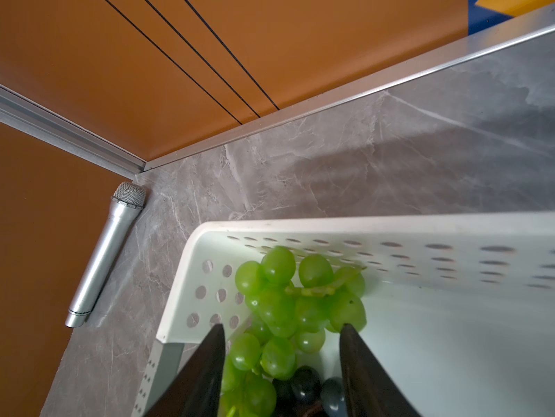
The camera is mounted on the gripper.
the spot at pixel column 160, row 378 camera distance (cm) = 13.0
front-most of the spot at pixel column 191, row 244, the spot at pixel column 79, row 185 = spot at pixel column 191, row 244
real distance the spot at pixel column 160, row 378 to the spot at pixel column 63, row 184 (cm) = 50.4
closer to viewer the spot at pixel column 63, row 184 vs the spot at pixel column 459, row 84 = spot at pixel column 459, row 84
